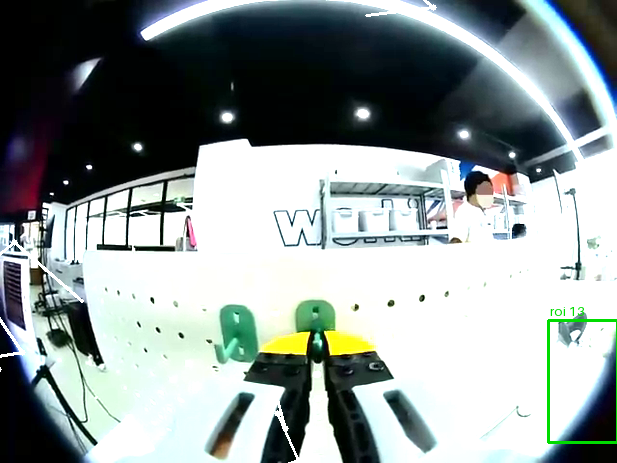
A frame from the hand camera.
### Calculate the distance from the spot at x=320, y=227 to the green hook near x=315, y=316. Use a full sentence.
The Euclidean distance from the spot at x=320, y=227 to the green hook near x=315, y=316 measures 245 centimeters.

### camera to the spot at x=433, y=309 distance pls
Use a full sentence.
The camera sees the spot at x=433, y=309 at a depth of 13 centimeters.

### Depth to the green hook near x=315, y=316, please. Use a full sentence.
The estimated depth of the green hook near x=315, y=316 from the camera is 12 centimeters.

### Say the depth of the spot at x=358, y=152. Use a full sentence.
In this image, the depth of the spot at x=358, y=152 is roughly 268 centimeters.

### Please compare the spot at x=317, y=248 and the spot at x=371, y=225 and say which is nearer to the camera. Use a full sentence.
Between the spot at x=317, y=248 and the spot at x=371, y=225, the one that comes first in depth is the spot at x=371, y=225.

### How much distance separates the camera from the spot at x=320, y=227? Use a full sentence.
The camera is separated from the spot at x=320, y=227 by 257 centimeters.

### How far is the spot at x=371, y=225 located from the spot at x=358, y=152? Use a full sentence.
The direct distance between the spot at x=371, y=225 and the spot at x=358, y=152 works out to 125 centimeters.

